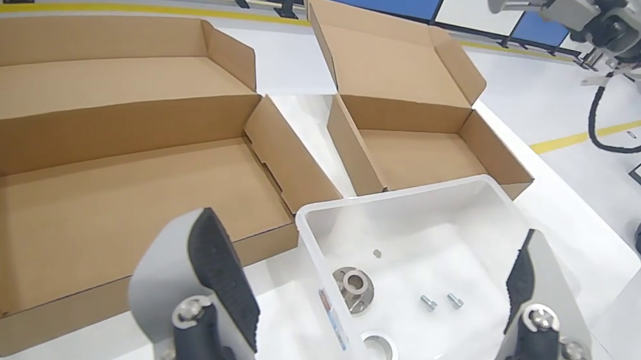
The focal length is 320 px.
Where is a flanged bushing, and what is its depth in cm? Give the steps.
Pixel: (355, 287)
Endpoints: (347, 267), (366, 309)
Span in the image = √((366 − 347)² + (309 − 267)²) = 46 px
Real span ≈ 5.4 cm
Depth = focal length × real span ÷ span in the image = 320 × 5.4 ÷ 46 = 37.6 cm
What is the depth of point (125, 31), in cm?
45.6
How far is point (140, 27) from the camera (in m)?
0.466
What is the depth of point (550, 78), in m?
3.013
